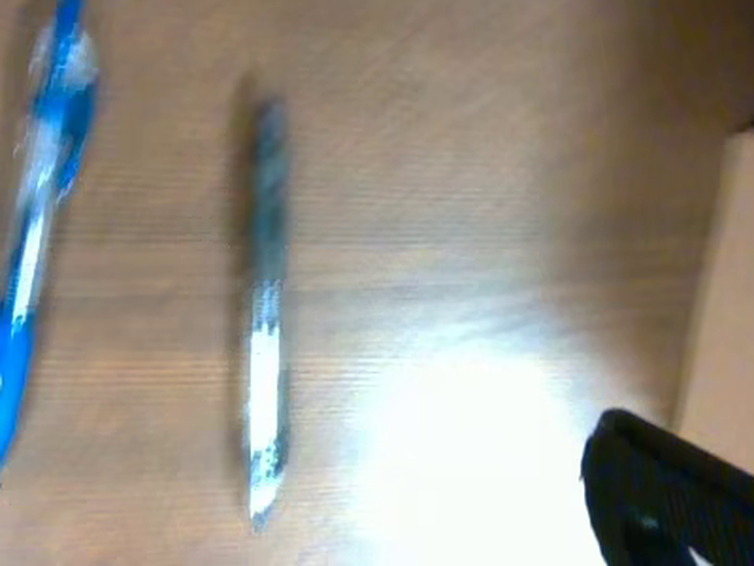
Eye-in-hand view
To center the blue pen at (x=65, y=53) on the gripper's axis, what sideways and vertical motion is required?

left by 0.060 metres, up by 0.043 metres

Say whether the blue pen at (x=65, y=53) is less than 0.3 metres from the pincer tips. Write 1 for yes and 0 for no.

1

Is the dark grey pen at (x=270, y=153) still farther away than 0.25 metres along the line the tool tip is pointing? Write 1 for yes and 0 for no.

0

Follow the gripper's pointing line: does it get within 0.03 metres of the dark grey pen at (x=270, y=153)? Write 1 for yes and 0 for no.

1

